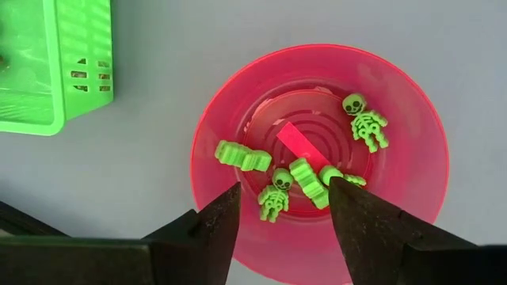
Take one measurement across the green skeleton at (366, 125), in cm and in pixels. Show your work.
True span ≈ 3.3 cm
Endpoints: (343, 102), (387, 146)
Apparent span = √((387 - 343)² + (146 - 102)²) = 62 px
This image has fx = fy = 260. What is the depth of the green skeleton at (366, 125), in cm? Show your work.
Distance = focal length × true span / apparent span = 260 × 3.3 / 62 = 13.8 cm
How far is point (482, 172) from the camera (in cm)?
15.8
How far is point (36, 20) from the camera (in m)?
0.163
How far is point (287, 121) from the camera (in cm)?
15.7
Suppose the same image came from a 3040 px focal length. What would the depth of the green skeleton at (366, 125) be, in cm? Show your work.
Distance = focal length × true span / apparent span = 3040 × 3.3 / 62 = 161.8 cm
